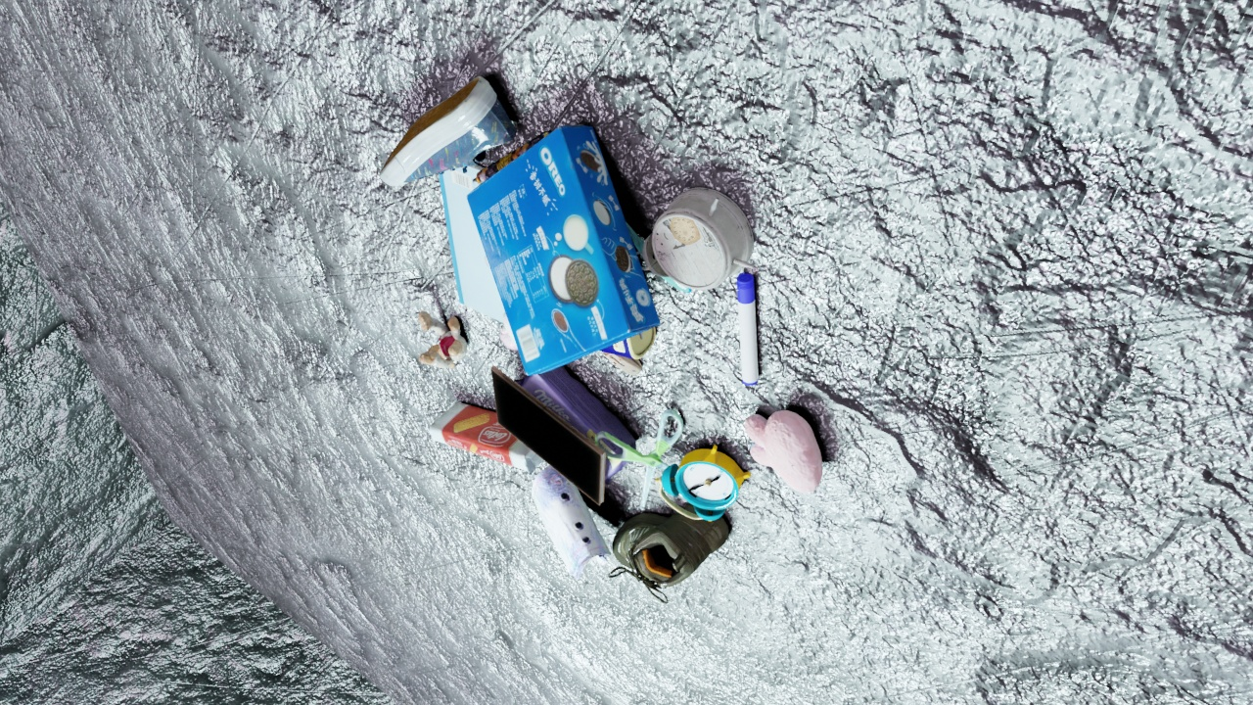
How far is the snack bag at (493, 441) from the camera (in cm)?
142.8
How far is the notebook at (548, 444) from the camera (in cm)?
127.4
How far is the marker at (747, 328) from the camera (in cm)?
100.5
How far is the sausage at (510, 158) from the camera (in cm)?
107.2
